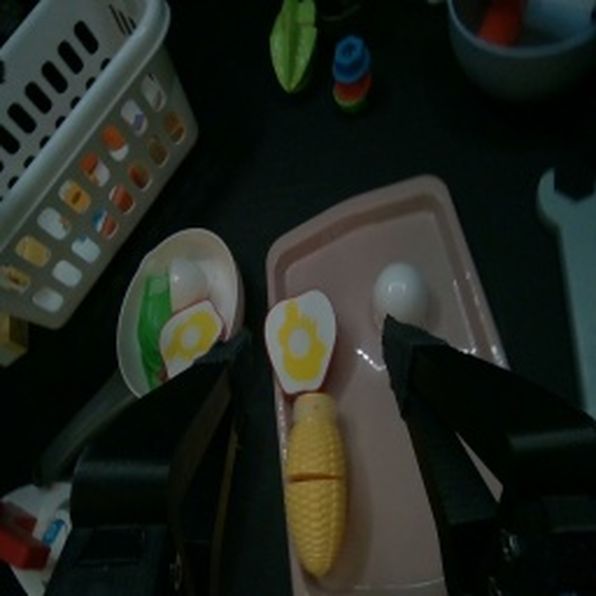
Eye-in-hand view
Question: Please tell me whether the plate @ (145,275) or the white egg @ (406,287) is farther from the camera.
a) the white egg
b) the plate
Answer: b

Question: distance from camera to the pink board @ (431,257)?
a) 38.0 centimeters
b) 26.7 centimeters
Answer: b

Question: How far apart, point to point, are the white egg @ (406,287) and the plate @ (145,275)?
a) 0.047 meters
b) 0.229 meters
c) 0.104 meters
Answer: b

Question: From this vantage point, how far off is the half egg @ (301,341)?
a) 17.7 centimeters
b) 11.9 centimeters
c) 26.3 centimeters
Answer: c

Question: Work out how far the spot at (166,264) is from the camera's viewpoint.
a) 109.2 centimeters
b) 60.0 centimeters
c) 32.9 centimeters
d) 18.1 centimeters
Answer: c

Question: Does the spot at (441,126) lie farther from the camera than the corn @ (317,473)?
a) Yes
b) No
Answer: a

